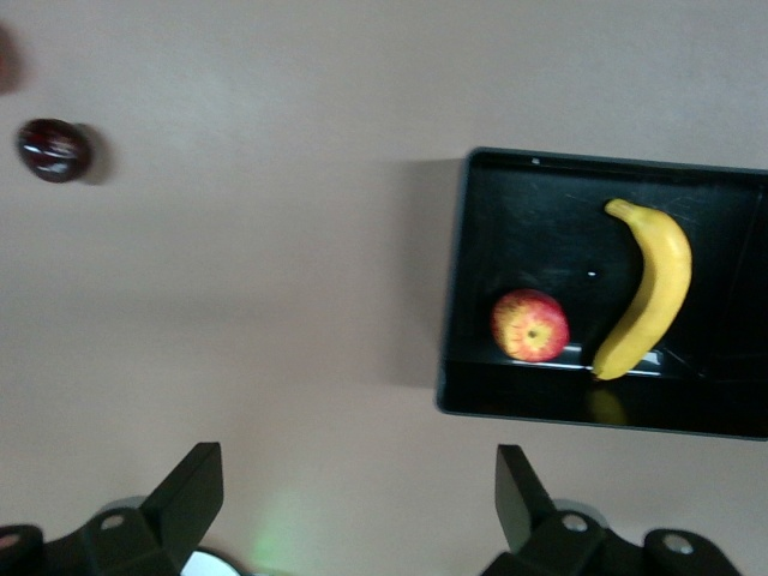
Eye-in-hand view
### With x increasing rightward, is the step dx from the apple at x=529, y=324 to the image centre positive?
No

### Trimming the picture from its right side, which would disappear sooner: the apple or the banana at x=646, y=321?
The banana

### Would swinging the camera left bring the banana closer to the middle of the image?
No

